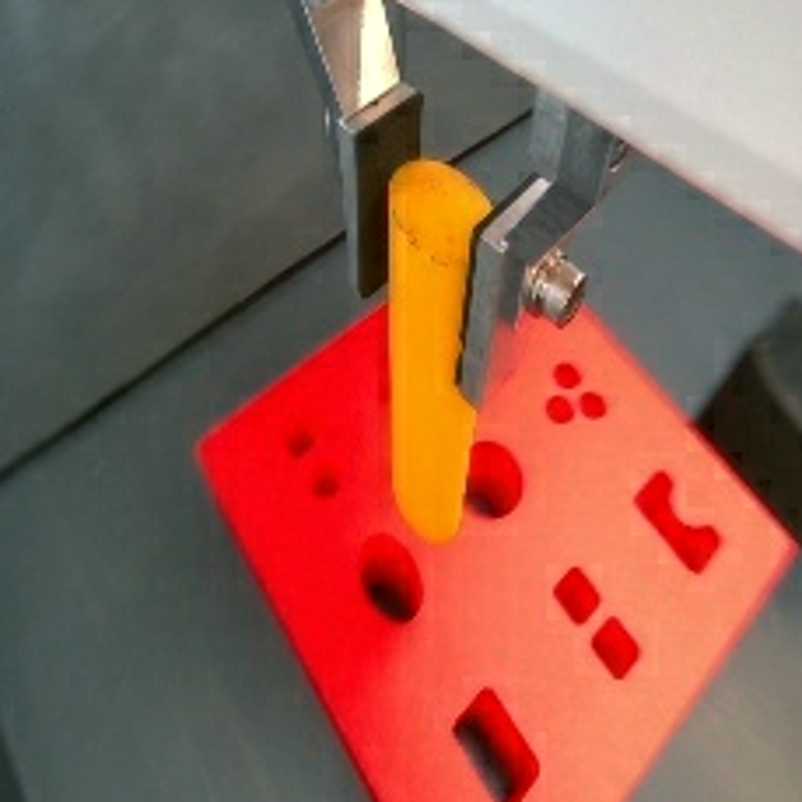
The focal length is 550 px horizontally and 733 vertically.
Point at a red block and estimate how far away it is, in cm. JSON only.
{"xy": [502, 691], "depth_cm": 25.0}
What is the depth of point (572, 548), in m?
0.280
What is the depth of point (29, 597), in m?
0.306
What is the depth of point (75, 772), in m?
0.272
